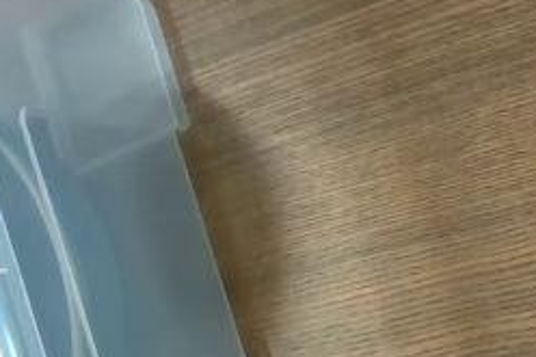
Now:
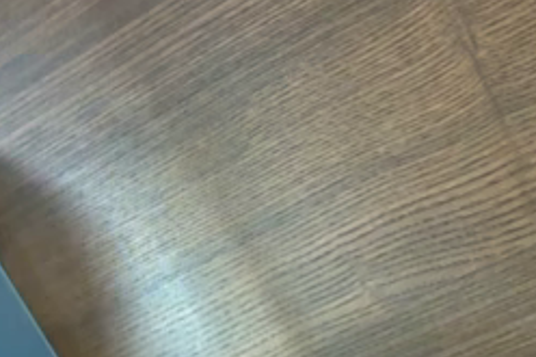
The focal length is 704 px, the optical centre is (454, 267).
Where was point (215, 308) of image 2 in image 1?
[399, 292]
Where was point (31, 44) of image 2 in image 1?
[279, 3]
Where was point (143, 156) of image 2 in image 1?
[364, 131]
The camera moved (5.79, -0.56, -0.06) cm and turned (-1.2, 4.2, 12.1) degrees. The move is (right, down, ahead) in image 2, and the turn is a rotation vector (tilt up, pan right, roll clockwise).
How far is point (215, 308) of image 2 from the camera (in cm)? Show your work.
Same point in image 1: (399, 292)
Lens distortion: small
With the camera's turn undone = (399, 292) rotated by (1.2, -4.2, -12.1) degrees = (352, 294)
Shift in x = 352 − 215 = 137 px
Pixels from centre = 352 − 454 = -102 px
Depth = (focal length × move right − pixels from centre × move ahead) / shift = (704 × 5.79 − (-102) × (-0.06)) / 137 = (4076.16 − 6.12) / 137 = 4070.04 / 137 = 29.7 cm
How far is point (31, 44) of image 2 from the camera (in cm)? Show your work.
Same point in image 1: (279, 3)
Lens distortion: small
With the camera's turn undone = (279, 3) rotated by (1.2, -4.2, -12.1) degrees = (167, 29)
Shift in x = 167 − 31 = 136 px
Pixels from centre = 167 − 454 = -287 px
Depth = (focal length × move right − pixels from centre × move ahead) / shift = (704 × 5.79 − (-287) × (-0.06)) / 136 = (4076.16 − 17.22) / 136 = 4058.94 / 136 = 29.8 cm
